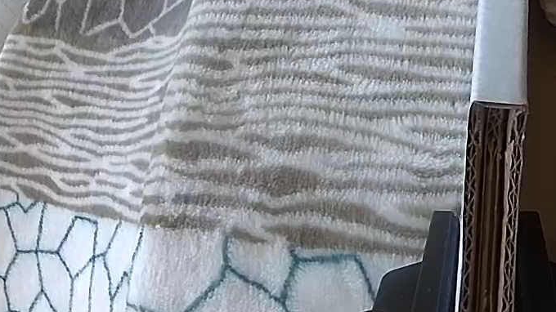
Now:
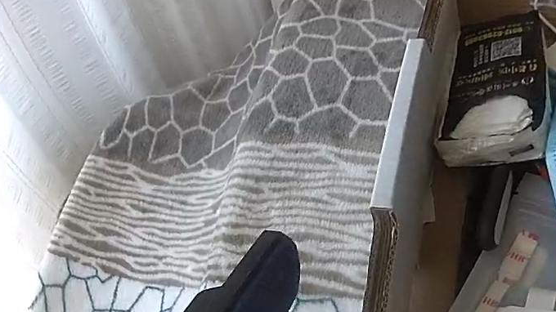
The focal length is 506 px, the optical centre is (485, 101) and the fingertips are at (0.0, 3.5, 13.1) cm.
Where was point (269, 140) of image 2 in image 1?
out of view
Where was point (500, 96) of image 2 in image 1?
out of view
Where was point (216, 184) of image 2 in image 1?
[165, 58]
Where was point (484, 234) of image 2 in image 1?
out of view
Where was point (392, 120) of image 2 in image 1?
out of view
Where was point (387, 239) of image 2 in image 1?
[501, 167]
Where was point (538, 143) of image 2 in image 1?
out of view
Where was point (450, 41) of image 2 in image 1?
out of view
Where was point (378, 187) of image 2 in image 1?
[480, 54]
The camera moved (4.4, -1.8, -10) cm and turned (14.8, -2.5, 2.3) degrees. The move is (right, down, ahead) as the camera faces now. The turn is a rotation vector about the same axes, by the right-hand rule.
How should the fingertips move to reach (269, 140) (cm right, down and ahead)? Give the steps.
In image 1: out of view, so can't triangulate
Estimated depth ≈ 27.2 cm
Right of the camera ≈ -12.4 cm
Down from the camera ≈ 2.3 cm
Offset = (right, down, depth) − fingertips = (-12.4, 2.3, 27.2) − (0.0, 3.5, 13.1) = (-12.4, -1.2, 14.1) cm
Between the fingers? no
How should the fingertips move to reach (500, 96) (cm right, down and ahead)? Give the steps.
In image 1: out of view, so can't triangulate
Estimated depth ≈ 24.6 cm
Right of the camera = (x − centre x) × depth / focal length = (500 − 485) × 24.6 / 506 = 0.7 cm
Down from the camera = (y − centre y) × depth / focal length = (96 − 101) × 24.6 / 506 = -0.2 cm
Offset = (right, down, depth) − fingertips = (0.7, -0.2, 24.6) − (0.0, 3.5, 13.1) = (0.7, -3.7, 11.5) cm
Between the fingers? no
